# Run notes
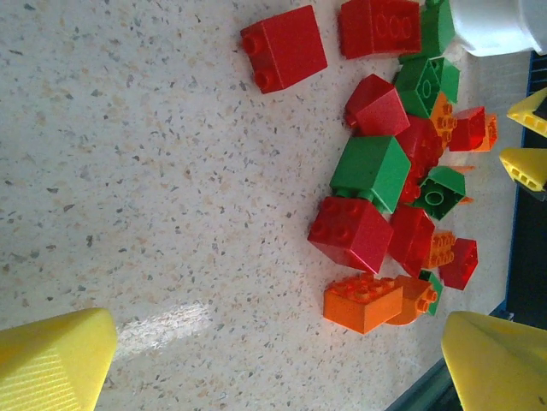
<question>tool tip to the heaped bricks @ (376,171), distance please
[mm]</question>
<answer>130 mm.</answer>
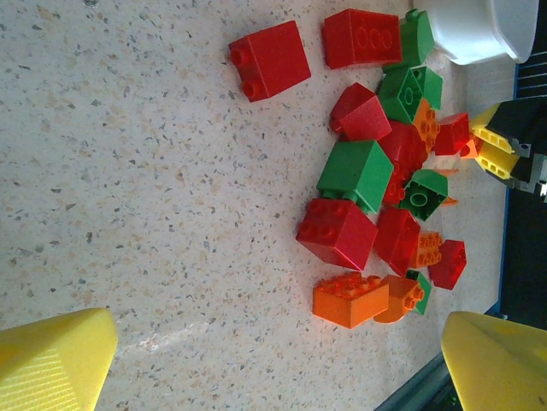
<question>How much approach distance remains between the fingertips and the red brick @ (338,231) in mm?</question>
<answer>102 mm.</answer>
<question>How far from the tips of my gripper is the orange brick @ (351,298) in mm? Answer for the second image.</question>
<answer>132 mm.</answer>
